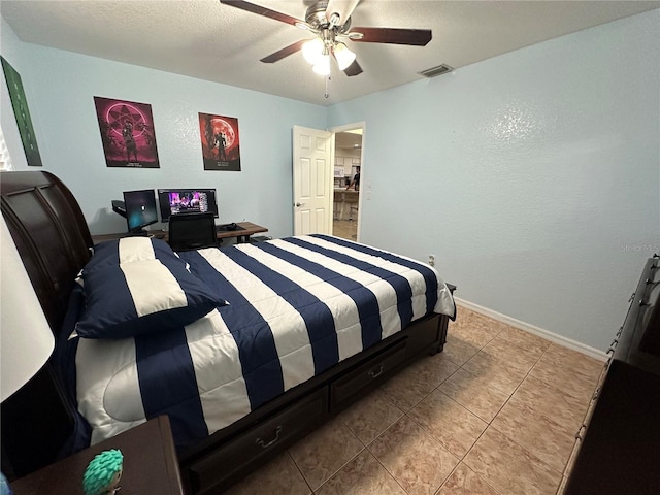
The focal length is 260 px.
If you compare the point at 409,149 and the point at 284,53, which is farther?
the point at 409,149

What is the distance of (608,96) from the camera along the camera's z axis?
188cm

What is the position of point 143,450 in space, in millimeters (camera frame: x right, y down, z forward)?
(-488, 531, 685)

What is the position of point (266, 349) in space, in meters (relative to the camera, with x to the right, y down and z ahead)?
(-0.28, 0.44, 1.14)

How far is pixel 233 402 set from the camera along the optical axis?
106 cm

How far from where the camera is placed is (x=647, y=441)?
66 centimetres

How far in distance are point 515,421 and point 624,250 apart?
152 centimetres

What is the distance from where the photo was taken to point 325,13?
5.16 feet

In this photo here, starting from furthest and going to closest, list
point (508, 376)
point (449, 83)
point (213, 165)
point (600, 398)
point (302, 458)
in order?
1. point (213, 165)
2. point (449, 83)
3. point (508, 376)
4. point (302, 458)
5. point (600, 398)

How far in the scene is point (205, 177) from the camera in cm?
339

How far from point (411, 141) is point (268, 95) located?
6.82 ft

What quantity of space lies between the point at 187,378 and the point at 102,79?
127 inches

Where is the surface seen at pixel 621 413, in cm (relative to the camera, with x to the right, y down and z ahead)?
(76, 43, 68)

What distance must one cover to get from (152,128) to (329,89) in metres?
2.17

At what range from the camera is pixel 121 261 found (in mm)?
1342

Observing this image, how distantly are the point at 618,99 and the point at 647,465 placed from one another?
2.33 metres

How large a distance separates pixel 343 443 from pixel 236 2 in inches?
94.0

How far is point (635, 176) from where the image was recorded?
1835mm

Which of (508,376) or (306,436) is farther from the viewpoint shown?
(508,376)

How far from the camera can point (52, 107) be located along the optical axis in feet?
8.01

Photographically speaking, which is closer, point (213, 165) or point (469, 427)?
point (469, 427)

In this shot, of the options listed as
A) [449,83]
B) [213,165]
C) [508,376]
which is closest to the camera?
[508,376]

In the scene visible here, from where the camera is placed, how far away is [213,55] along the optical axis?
8.07 ft
